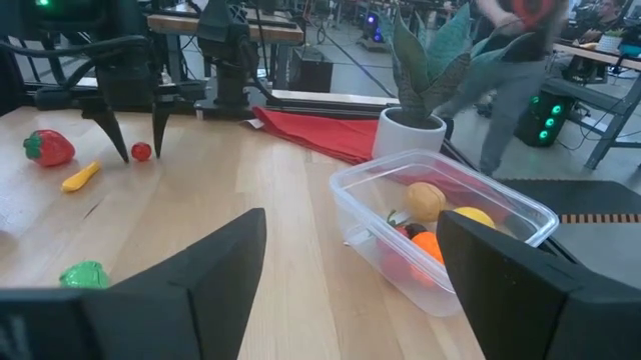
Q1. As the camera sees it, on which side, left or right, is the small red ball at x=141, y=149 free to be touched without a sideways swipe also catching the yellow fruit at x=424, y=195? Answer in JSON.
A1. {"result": "left"}

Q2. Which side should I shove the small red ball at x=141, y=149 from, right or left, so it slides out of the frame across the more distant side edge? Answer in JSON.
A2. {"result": "left"}

